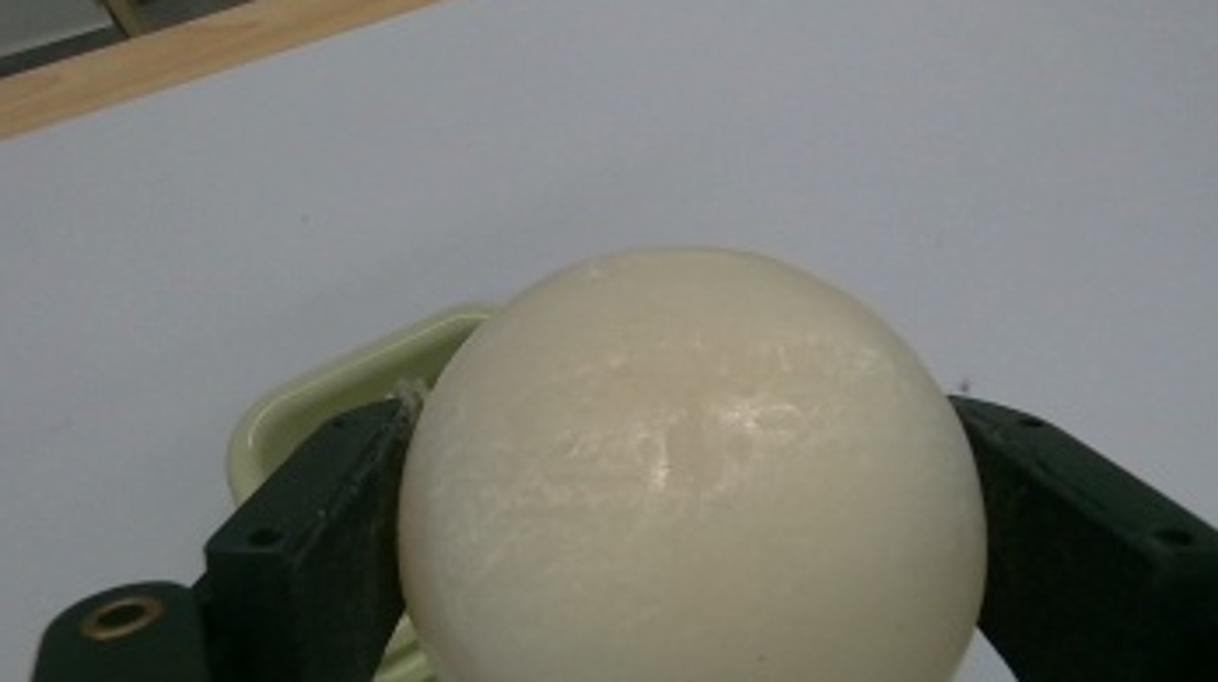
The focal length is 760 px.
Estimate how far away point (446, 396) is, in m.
0.084
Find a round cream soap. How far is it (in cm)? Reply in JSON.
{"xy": [694, 529], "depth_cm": 7.2}
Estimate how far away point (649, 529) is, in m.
0.072
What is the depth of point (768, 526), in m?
0.072
